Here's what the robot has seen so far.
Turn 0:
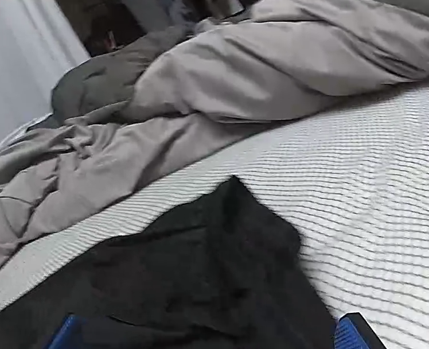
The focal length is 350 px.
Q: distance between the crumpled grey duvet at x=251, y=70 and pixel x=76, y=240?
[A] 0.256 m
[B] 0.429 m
[B]
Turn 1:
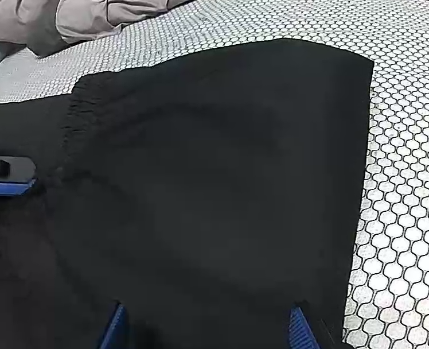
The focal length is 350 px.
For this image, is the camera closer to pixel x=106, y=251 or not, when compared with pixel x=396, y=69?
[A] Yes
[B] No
[A]
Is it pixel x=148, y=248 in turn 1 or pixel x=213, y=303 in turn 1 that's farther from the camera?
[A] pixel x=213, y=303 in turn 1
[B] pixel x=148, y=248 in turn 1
[B]
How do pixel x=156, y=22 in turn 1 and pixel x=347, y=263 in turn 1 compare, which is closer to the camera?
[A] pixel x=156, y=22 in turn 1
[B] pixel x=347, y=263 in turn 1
[B]
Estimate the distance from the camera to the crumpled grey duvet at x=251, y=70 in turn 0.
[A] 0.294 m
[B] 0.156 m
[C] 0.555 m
[C]
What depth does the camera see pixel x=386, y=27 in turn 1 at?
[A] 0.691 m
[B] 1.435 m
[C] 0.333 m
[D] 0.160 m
[C]
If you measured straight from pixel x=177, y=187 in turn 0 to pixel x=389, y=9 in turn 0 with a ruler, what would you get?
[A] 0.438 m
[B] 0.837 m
[A]
